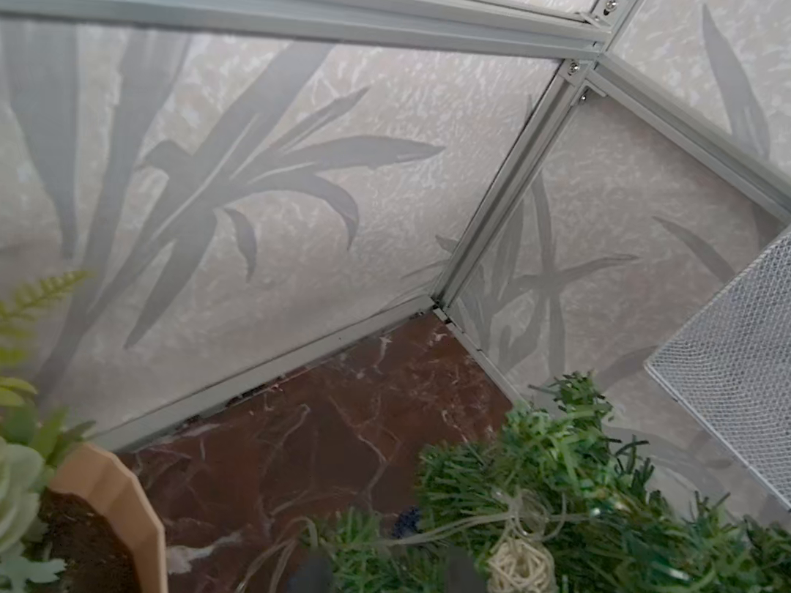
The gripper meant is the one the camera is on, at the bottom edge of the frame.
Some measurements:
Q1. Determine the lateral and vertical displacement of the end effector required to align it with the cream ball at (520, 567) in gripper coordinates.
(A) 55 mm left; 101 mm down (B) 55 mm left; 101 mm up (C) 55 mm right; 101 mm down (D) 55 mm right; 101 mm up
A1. (C)

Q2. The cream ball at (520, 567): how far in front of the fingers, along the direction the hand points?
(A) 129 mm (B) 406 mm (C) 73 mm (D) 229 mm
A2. (C)

